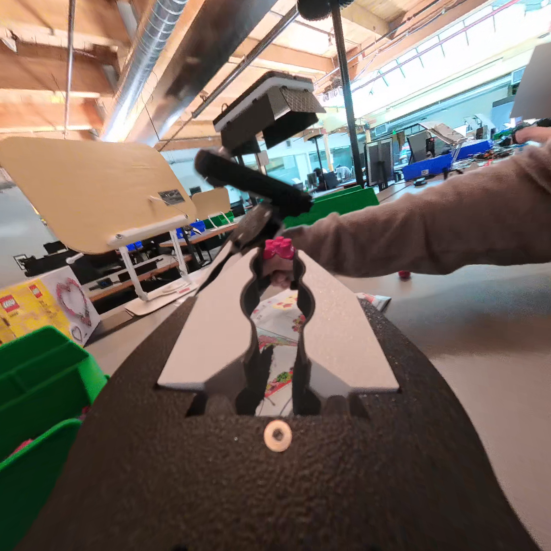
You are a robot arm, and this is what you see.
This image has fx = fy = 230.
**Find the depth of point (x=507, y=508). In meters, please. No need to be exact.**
0.04 m or so.

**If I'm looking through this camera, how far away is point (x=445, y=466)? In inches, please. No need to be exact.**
The depth is 2 in.

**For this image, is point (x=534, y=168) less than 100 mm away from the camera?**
no

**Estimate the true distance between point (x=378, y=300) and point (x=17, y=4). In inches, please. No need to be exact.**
It comes to 162 in.

